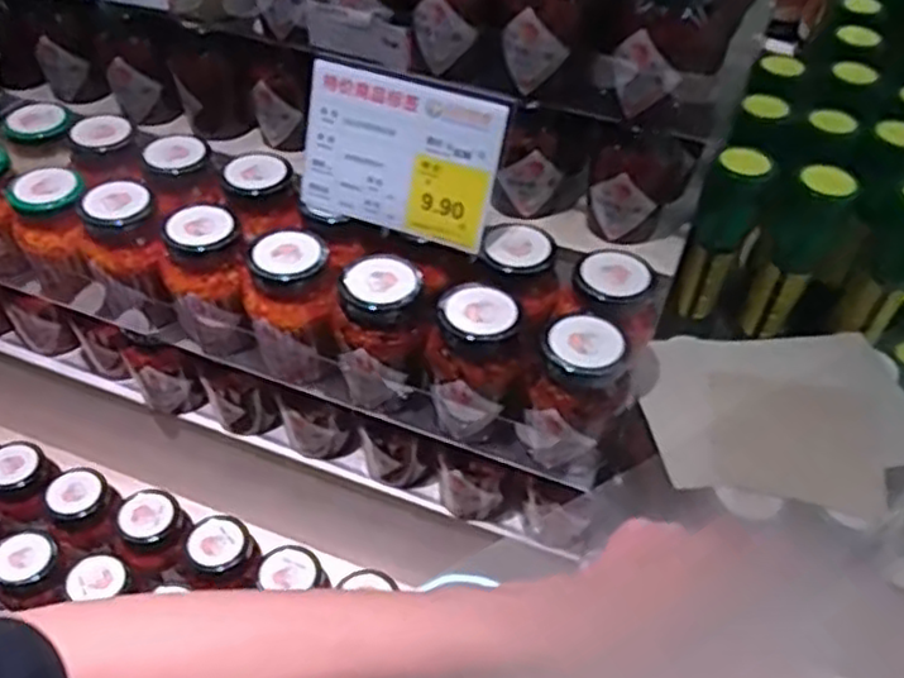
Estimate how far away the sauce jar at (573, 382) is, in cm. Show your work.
Opposite edges: (596, 315), (551, 469)
Physical size ≈ 11.2 cm
Size in the image = √((596 − 551)² + (469 − 315)²) = 160 px
Focal length ≈ 820 px
Depth = focal length × physical size ÷ size in the image = 820 × 11.2 ÷ 160 = 57.4 cm
